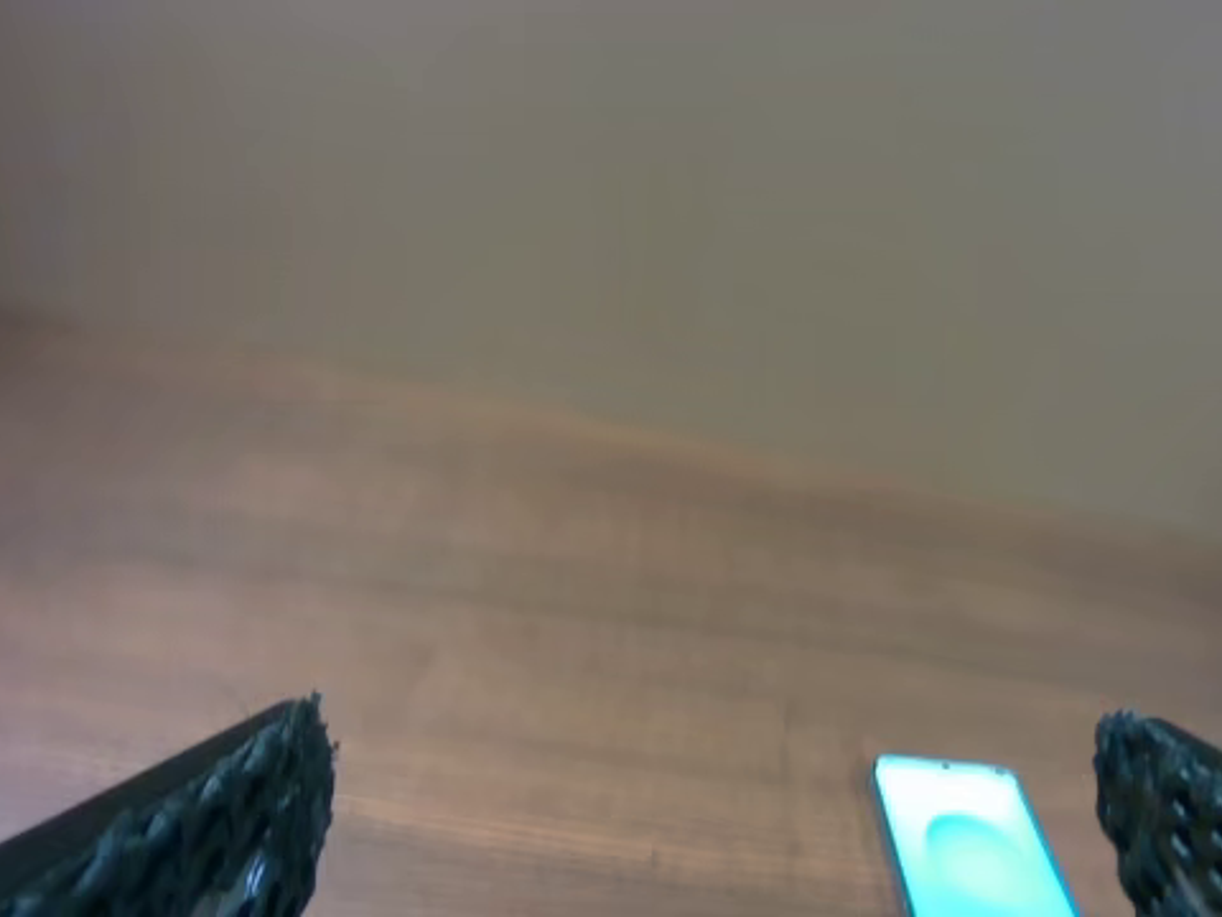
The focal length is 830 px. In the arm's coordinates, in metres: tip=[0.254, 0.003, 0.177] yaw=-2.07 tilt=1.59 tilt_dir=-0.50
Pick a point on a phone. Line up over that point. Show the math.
Phone: at (978, 869)
Where the gripper would land: below the image
Gap right in the image ≈ 0.138 m
Gap up in the image ≈ 0.152 m
Image right, in the arm's axes = (cos(yaw), sin(yaw)) = (cos(-2.07), sin(-2.07)) = (-0.479, -0.878)
Image up, in the arm's axes = (-sin(yaw), cos(yaw)) = (0.878, -0.479)
Move = gap right × image right + gap up × image up = 0.138 × (-0.479, -0.878) + 0.152 × (0.878, -0.479) = (0.067, -0.194) m
Goal = tip + move = (0.254, 0.003) + (0.067, -0.194) = (0.321, -0.191) m
Distance to move = √(0.067² + (-0.194)²) = 0.205 m
Lined up before the move (within 0.02 m)? 0.205 ≥ 0.02, so no
